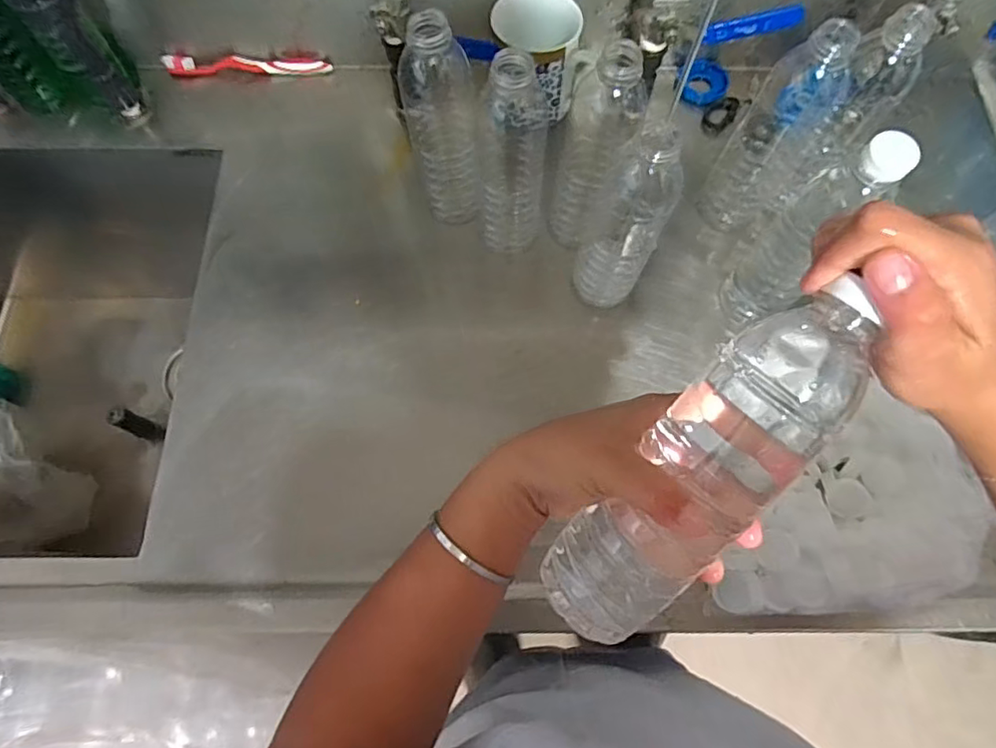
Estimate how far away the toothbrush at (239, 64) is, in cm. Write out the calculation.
Opposite edges: (163, 65), (333, 65)
Real size across the line of sight ≈ 19.8 cm
Size in pixels = 333 - 163 = 170 px
Focal length ≈ 560 px
Depth = focal length * real size / size in pixels = 560 * 19.8 / 170 = 65.2 cm
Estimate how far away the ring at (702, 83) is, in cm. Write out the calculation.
Opposite edges: (714, 61), (697, 108)
Real size across the line of sight ≈ 5.8 cm
Size in pixels = sqrt((714 - 697)^2 + (108 - 61)^2) = 50 px
Depth = focal length * real size / size in pixels = 560 * 5.8 / 50 = 65.0 cm
